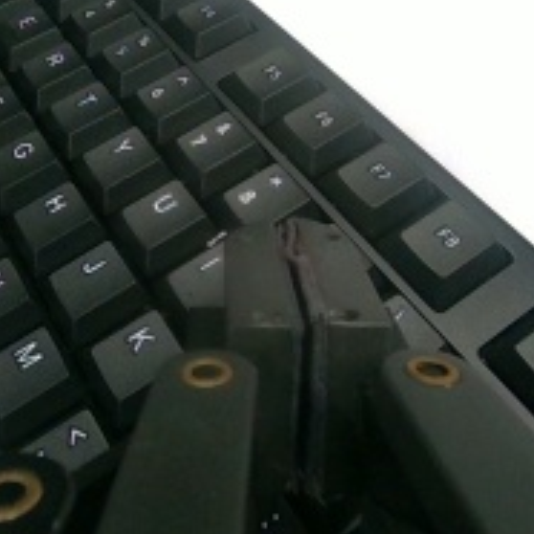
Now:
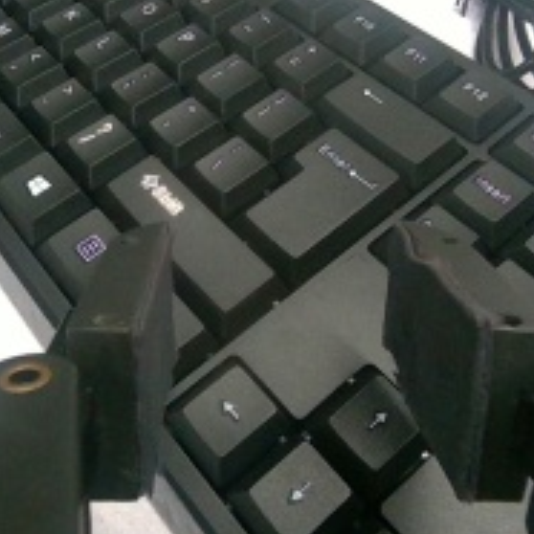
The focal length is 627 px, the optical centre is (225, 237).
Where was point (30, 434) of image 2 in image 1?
on the gripper
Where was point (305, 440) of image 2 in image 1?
out of view
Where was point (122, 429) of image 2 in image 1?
on the gripper
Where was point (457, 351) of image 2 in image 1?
on the gripper
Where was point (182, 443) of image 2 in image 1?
out of view
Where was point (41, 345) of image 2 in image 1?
out of view
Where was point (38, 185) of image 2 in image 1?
out of view
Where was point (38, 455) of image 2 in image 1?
on the gripper
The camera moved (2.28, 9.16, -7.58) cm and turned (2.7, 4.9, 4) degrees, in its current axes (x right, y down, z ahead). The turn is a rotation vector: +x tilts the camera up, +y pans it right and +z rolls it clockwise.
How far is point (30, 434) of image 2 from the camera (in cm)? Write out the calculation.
Match in image 1: it moves with the camera, so can't triangulate
Depth by eye ≈ 6.0 cm
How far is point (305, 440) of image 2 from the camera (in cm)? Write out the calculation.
Match in image 1: out of view, so can't triangulate
Depth by eye ≈ 11.3 cm
